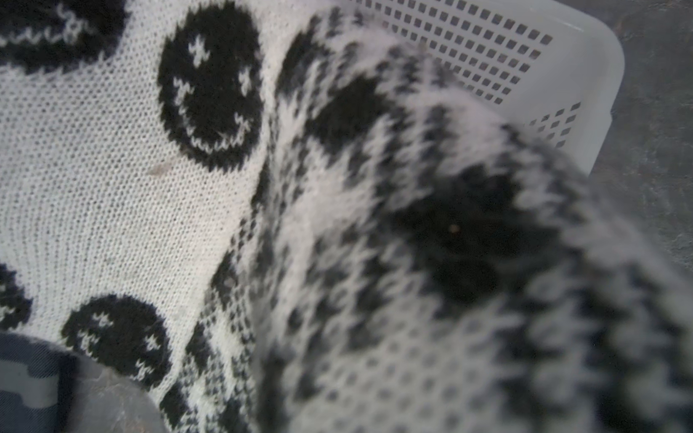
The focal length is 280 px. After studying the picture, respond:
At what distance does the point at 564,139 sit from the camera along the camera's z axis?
0.784 ft

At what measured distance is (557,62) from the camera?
0.24 m

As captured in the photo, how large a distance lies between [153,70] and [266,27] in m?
0.04

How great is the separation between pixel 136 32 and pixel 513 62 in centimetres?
28.6

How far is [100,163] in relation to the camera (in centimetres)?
9.5

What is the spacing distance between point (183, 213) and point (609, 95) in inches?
11.22

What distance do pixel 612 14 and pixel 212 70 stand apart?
0.44 metres

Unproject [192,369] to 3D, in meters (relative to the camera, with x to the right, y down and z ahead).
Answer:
(-0.072, 0.066, 0.127)

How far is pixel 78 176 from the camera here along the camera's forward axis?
9.5 centimetres

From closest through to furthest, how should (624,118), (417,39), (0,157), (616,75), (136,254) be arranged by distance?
(0,157) < (136,254) < (616,75) < (417,39) < (624,118)

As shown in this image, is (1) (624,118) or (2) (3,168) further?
(1) (624,118)

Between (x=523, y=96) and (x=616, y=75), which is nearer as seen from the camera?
(x=616, y=75)

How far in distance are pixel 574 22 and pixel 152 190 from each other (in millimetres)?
299

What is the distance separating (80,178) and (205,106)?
52mm

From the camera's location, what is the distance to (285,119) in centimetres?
8.2

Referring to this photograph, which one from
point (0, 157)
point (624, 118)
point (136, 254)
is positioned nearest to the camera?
point (0, 157)

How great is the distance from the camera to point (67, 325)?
0.369 ft

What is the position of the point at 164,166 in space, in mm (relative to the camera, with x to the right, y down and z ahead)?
(-67, -17, 99)

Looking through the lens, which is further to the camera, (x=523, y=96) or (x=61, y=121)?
(x=523, y=96)

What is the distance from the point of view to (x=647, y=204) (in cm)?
31.4

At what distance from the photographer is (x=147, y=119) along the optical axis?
0.09 meters

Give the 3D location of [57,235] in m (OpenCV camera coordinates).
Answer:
(-0.109, 0.007, 0.098)

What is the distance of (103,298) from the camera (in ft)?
0.37
